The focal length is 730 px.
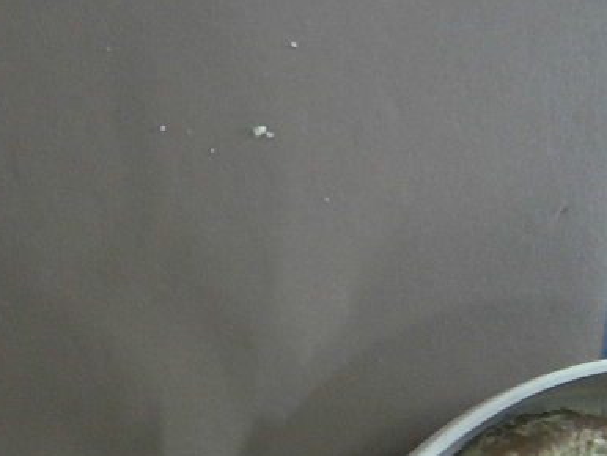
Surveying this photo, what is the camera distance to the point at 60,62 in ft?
0.555

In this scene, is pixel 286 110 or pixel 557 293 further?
pixel 557 293

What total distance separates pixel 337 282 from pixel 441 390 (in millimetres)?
44

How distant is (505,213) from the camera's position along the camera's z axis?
210 millimetres

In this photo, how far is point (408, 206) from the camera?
199 mm

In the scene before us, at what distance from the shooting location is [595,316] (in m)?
0.221

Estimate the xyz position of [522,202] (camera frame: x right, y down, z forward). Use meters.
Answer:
(0.063, -0.007, 0.211)

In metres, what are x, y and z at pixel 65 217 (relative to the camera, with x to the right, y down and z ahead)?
(-0.056, -0.002, 0.170)

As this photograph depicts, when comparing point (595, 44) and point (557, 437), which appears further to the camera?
point (595, 44)

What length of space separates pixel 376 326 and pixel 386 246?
2.2 cm

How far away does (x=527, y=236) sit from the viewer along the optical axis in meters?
0.212

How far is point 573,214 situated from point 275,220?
0.300 ft

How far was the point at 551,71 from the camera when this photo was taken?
214 millimetres

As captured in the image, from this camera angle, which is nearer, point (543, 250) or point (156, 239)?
point (156, 239)

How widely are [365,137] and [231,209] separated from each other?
1.63 inches

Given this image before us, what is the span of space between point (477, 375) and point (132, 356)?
9.6 centimetres

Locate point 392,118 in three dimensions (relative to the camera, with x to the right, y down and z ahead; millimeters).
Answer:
(24, -29, 197)

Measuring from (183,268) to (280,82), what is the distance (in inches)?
2.10

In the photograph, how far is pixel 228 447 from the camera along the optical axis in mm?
184

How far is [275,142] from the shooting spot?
187mm

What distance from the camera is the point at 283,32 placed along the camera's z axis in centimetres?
18.7
